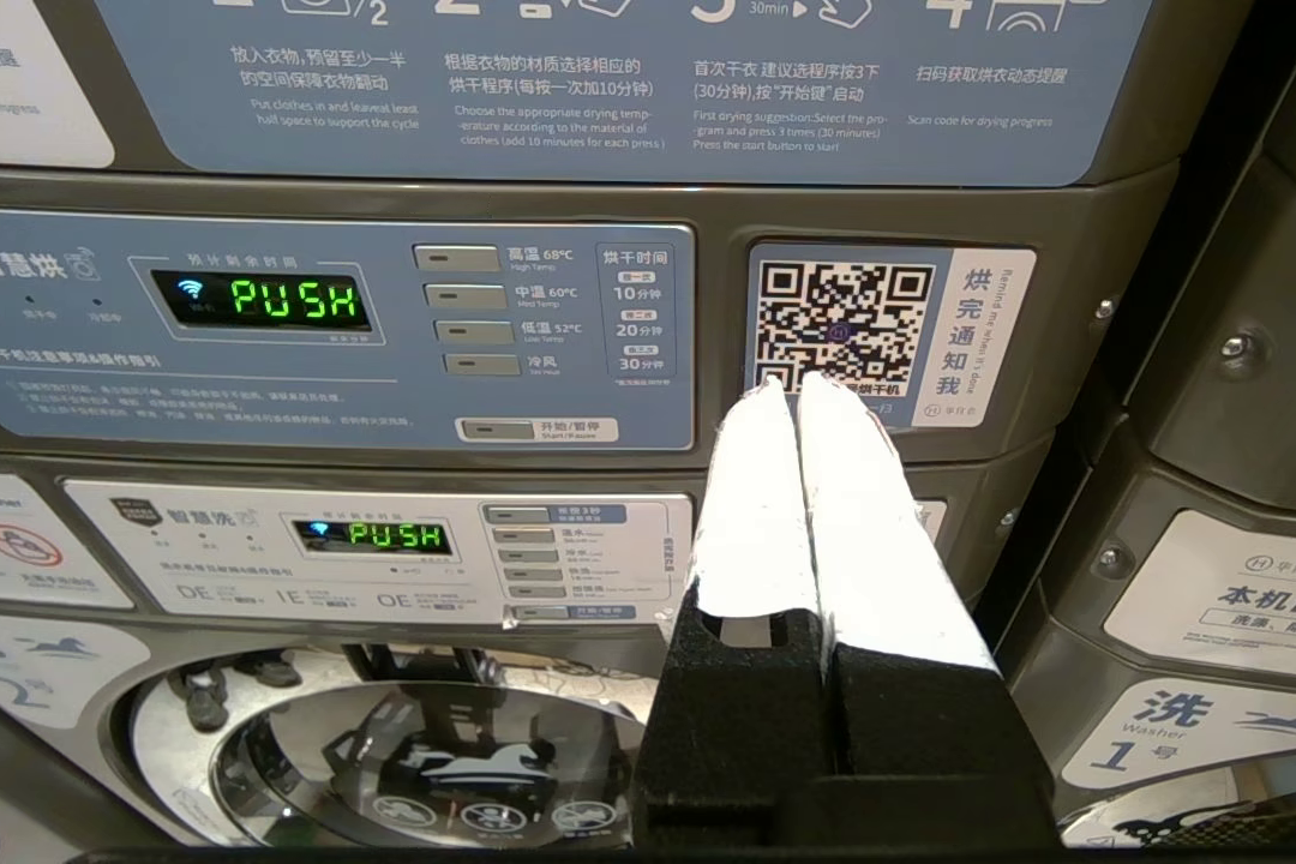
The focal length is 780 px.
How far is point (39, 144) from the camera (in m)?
0.231
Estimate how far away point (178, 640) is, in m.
0.436
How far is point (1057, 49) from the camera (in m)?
0.222
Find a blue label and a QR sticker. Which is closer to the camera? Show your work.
Blue label: pixel (659, 91), depth ≈ 22.4 cm
QR sticker: pixel (840, 307), depth ≈ 28.6 cm
Compare the depths: 22.4 < 28.6
Answer: blue label
